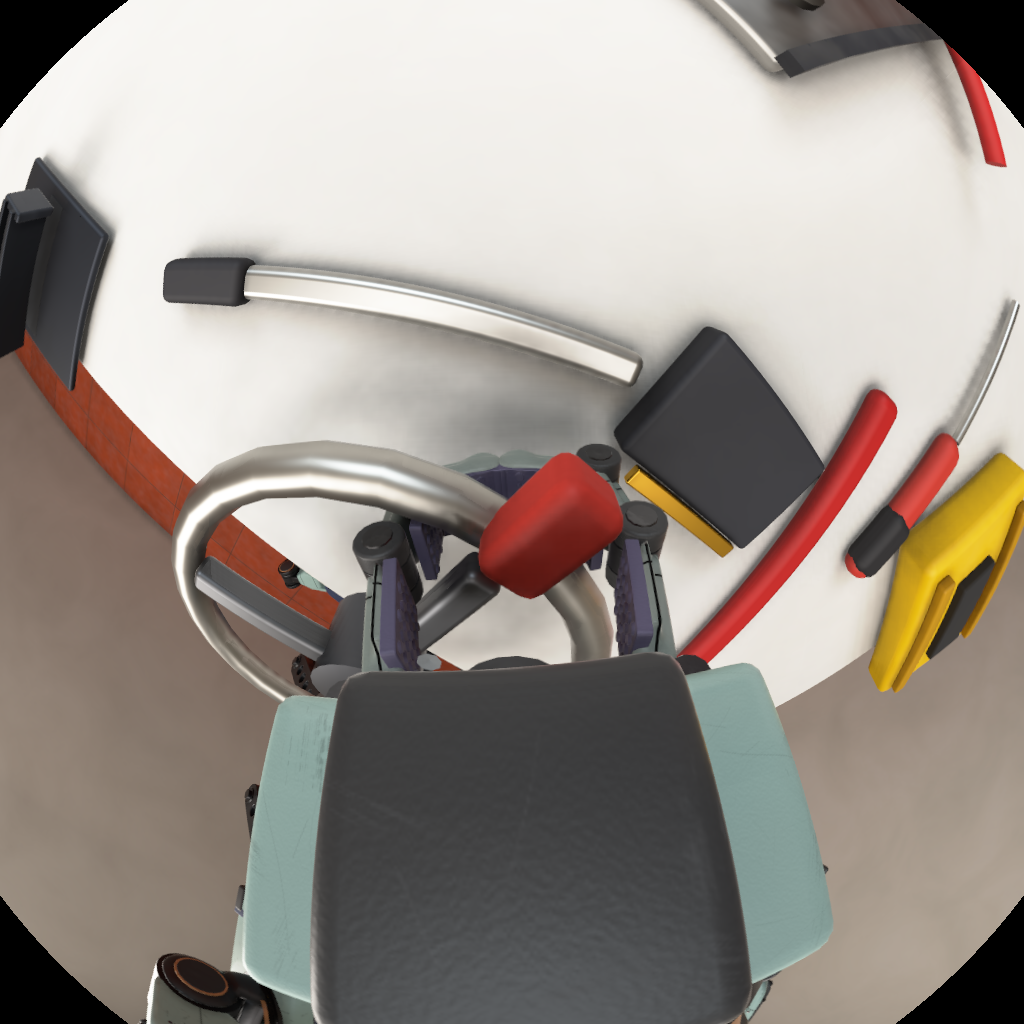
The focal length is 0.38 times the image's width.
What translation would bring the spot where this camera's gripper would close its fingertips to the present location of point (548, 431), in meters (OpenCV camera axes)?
(0.017, -0.016, 0.013)

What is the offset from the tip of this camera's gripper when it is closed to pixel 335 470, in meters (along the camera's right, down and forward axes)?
(-0.041, 0.006, -0.051)

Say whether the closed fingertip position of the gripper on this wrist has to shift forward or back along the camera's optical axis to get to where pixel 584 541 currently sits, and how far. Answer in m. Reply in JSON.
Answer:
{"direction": "back", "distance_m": 0.058}

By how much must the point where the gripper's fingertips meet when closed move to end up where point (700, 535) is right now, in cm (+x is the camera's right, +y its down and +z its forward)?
(8.5, 2.6, 1.6)

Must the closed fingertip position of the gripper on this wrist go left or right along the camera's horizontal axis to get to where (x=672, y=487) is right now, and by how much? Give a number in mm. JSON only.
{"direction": "right", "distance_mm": 67}

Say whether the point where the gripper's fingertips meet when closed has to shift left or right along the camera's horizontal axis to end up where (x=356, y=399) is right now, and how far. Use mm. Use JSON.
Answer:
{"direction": "left", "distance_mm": 61}

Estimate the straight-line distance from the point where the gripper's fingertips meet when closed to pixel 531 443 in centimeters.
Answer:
2.3

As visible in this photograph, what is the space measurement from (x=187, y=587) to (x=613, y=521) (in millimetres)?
164

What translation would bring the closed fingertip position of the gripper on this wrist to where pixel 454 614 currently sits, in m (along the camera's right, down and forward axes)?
(-0.014, 0.046, -0.030)

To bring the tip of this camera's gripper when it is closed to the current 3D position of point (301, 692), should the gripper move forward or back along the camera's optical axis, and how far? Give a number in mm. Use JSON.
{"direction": "forward", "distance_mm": 42}

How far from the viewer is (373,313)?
0.116 meters

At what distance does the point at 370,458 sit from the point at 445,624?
5.4 centimetres

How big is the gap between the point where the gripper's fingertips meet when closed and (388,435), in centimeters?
5.4

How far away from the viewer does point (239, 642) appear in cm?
15.6

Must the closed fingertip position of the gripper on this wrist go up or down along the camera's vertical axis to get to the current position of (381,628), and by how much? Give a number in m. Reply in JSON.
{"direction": "down", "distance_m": 0.040}

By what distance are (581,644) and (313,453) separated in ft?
0.337

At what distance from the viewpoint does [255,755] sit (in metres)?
0.978

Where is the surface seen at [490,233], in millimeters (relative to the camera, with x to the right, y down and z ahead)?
(-7, -95, 108)

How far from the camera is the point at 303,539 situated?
0.619ft

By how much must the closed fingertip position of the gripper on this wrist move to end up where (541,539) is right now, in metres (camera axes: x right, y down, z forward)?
(0.009, 0.022, -0.058)
